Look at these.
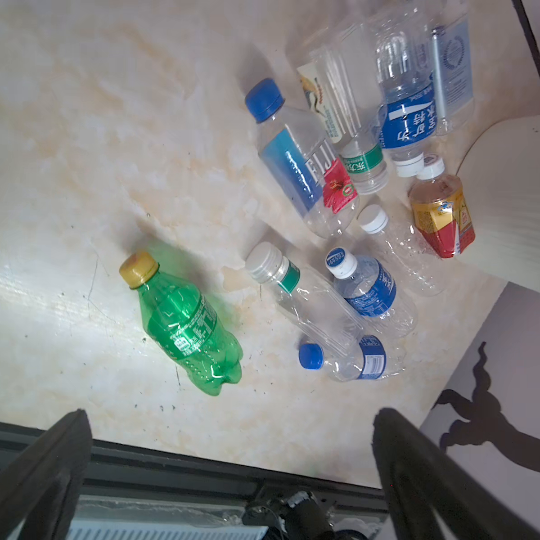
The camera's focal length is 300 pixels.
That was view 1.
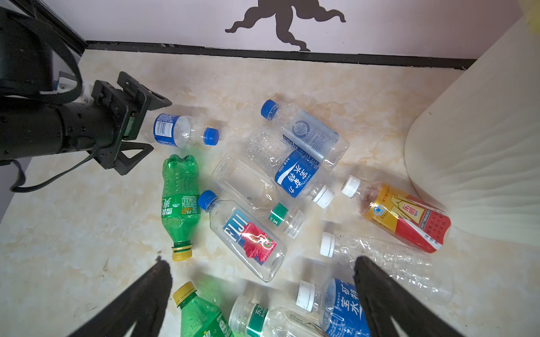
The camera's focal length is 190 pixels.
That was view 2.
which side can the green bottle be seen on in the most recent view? left
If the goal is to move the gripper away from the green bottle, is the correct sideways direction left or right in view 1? right
